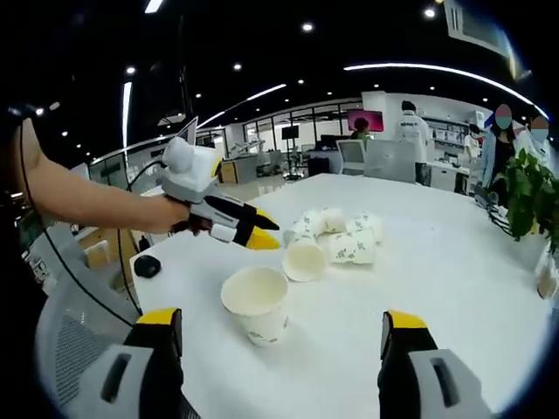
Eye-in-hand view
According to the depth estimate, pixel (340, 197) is 70.4 cm from the camera.
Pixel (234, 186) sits 482.9 cm from the camera.
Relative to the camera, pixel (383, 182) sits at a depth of 88.3 cm.
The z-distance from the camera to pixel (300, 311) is 25.2 cm.
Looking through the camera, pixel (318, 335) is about 20.8 cm away.
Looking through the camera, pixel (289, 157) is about 499.0 cm away.
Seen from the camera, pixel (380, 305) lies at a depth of 23.2 cm.
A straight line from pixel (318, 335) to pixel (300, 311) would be 5.1 cm long.
